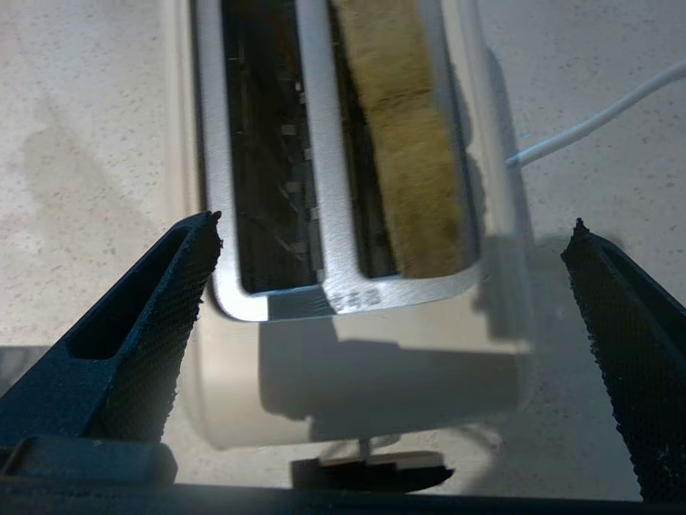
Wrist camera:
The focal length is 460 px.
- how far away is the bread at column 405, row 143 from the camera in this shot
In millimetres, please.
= 104
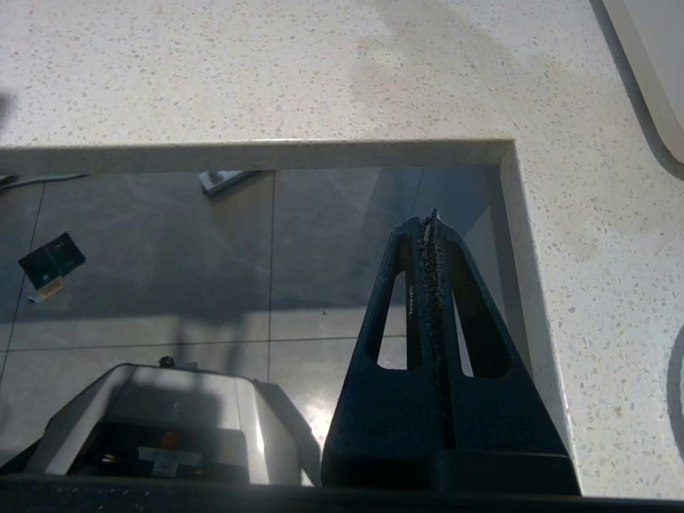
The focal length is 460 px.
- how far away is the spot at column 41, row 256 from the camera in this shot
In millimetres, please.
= 1244
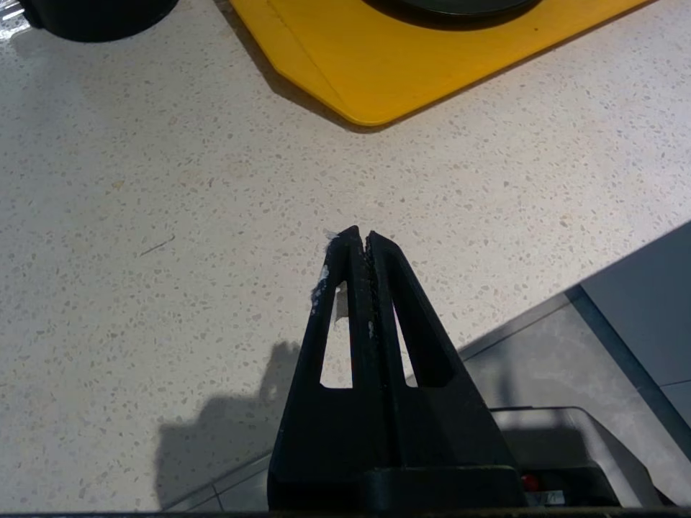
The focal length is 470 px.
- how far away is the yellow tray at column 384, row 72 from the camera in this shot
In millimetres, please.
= 372
